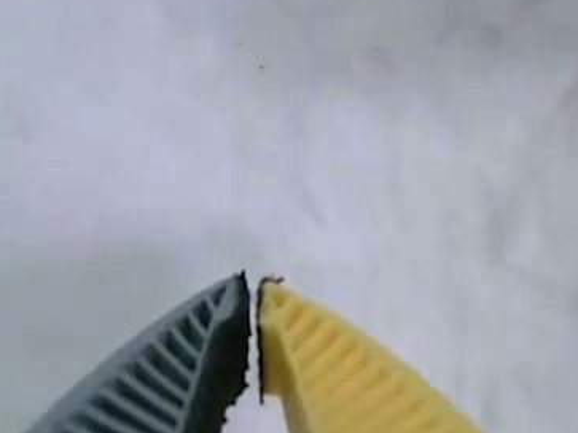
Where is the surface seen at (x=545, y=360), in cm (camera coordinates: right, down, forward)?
(5.2, 2.9, 14.7)

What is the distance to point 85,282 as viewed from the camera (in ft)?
0.52

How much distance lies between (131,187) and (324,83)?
0.159ft

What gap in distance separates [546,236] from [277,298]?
0.199 feet

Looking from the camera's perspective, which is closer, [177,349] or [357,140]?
[177,349]

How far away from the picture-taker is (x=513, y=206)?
0.15m

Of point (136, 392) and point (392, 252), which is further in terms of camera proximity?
point (392, 252)

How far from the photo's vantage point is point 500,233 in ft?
0.49

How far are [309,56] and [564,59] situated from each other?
54 mm

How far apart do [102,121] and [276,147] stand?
0.04 metres

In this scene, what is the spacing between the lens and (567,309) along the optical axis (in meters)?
0.15

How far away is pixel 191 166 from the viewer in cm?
15.9

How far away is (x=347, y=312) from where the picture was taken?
0.499 ft

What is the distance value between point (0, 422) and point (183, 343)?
72mm

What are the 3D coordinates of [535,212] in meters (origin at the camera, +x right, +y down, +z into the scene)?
(0.051, -0.001, 0.149)

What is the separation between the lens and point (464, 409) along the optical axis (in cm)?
14.8

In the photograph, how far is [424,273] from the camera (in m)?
0.15

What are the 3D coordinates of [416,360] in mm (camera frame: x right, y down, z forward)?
(26, 30, 150)

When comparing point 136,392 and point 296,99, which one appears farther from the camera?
point 296,99

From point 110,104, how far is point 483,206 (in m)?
0.09

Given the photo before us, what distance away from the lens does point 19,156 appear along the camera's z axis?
0.538 ft
